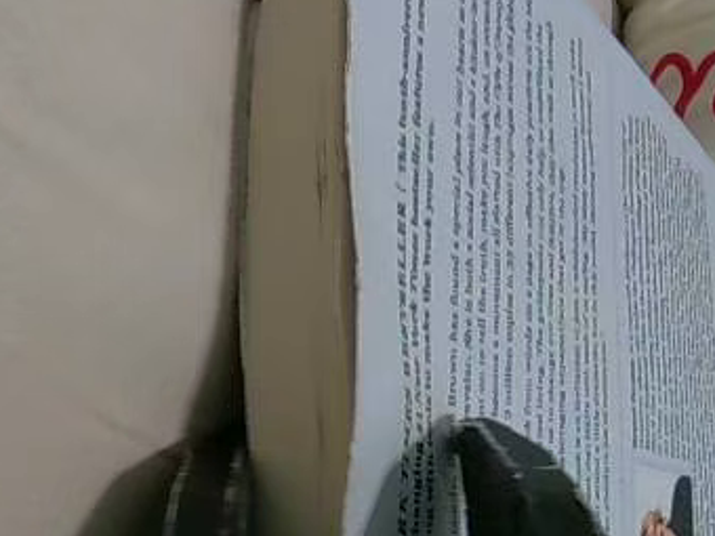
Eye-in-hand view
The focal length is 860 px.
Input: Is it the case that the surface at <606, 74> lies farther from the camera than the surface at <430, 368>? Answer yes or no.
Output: Yes.
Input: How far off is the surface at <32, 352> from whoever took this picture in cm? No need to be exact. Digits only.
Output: 8
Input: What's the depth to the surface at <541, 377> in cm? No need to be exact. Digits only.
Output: 13
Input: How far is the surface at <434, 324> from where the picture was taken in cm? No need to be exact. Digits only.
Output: 11
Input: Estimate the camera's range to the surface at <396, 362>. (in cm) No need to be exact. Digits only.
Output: 10
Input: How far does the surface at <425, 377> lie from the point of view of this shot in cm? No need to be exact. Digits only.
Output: 11
